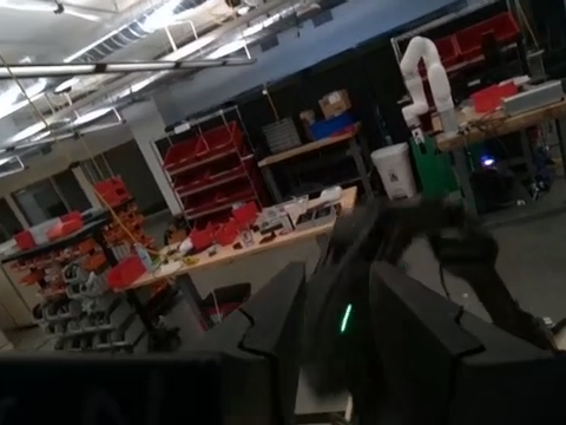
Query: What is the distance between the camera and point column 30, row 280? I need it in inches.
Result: 134.4 in
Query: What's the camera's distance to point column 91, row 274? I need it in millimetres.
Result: 3001 mm
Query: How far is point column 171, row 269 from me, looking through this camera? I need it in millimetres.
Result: 3032 mm
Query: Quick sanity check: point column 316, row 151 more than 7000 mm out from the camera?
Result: no
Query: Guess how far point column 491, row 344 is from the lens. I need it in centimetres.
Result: 5.9 cm
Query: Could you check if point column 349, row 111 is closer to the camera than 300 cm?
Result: no
